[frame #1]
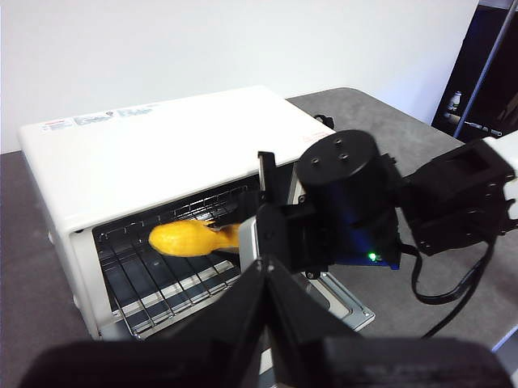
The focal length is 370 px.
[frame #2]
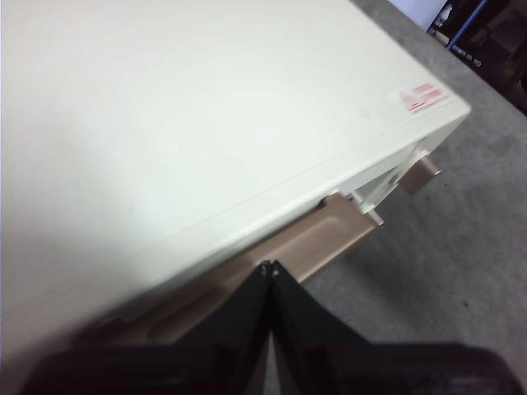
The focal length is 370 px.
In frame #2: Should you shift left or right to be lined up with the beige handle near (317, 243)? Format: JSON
{"answer": "right"}
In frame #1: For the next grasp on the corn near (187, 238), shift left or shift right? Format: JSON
{"answer": "left"}
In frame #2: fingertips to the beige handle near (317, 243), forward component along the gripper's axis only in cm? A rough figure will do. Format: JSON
{"answer_cm": 4}
